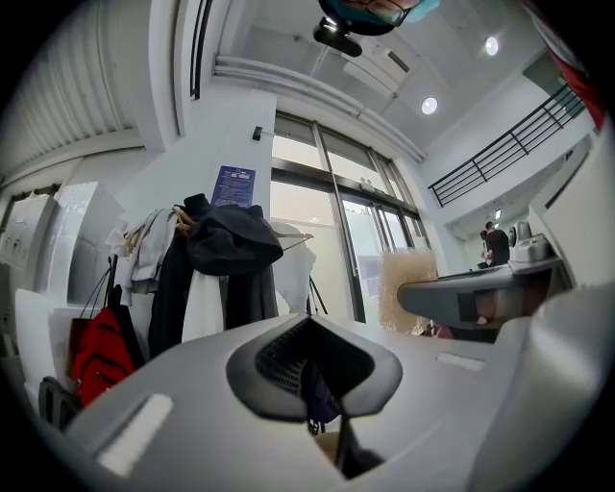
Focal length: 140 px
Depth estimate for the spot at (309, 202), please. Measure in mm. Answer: 1854 mm, roughly.
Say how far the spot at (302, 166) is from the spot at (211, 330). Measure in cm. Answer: They're about 201.3 cm apart.
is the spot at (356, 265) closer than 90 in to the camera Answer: yep
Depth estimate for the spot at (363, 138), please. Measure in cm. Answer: 324.2 cm from the camera.
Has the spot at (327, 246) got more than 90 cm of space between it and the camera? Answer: yep
